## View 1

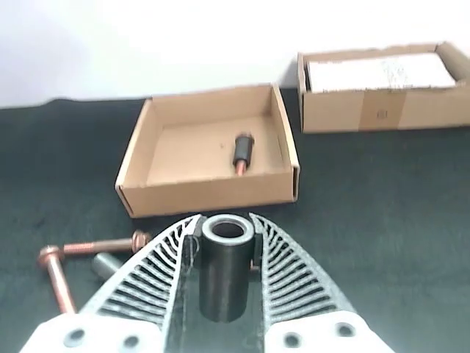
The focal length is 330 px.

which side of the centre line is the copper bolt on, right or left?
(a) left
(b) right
(a)
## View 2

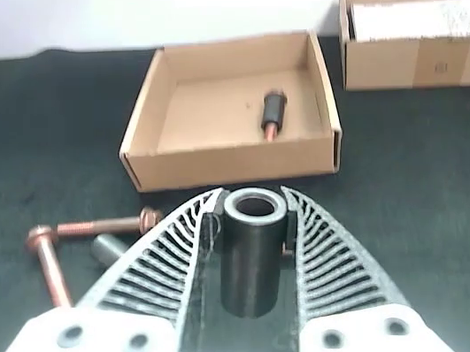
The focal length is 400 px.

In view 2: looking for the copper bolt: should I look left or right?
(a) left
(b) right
(a)
